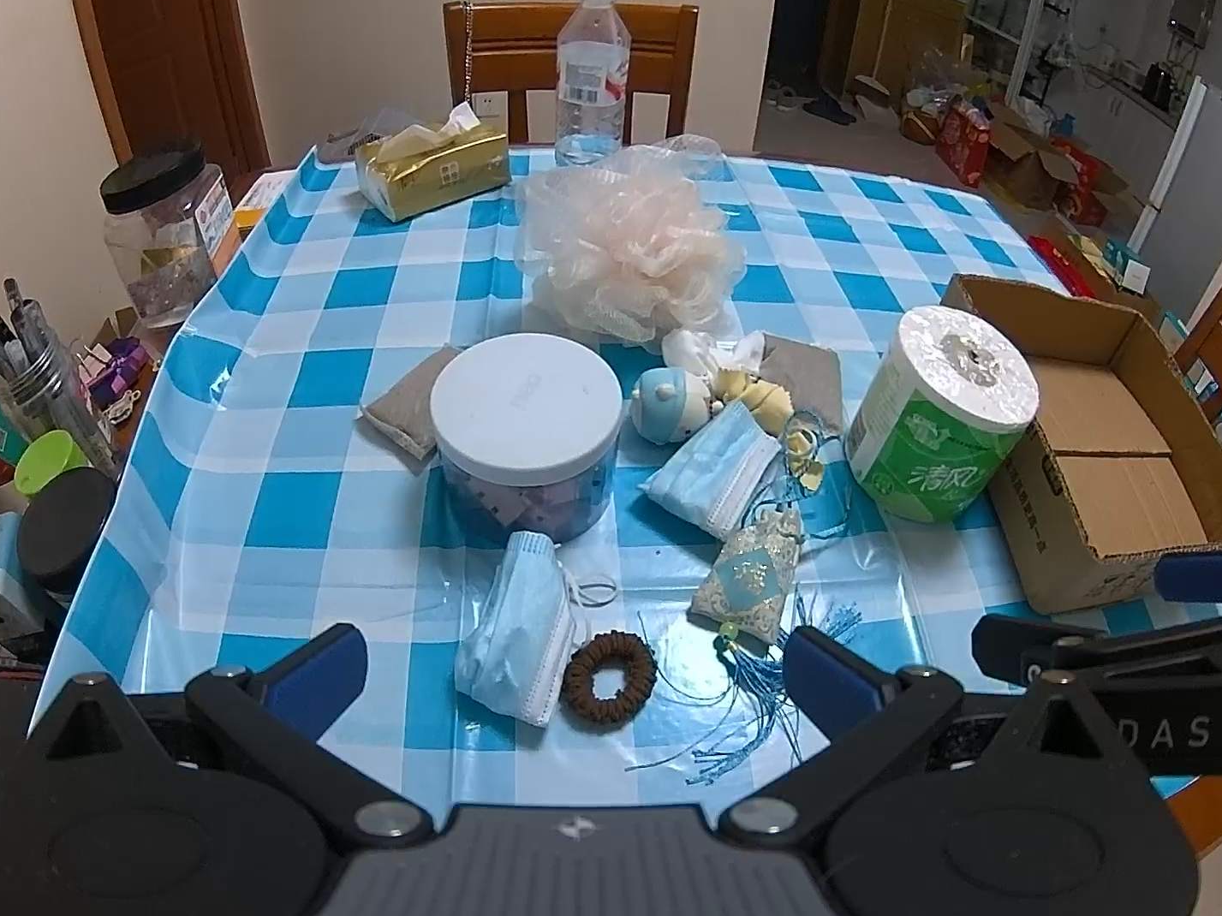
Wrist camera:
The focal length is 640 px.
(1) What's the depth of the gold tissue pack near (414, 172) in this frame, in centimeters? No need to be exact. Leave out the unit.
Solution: 53
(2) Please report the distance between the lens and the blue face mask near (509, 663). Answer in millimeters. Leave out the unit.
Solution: 276
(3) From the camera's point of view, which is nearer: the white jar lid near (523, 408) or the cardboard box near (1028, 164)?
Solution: white jar lid
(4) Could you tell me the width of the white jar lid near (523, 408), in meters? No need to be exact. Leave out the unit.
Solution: 0.10
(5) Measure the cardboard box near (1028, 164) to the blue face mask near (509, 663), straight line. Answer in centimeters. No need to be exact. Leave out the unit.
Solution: 341
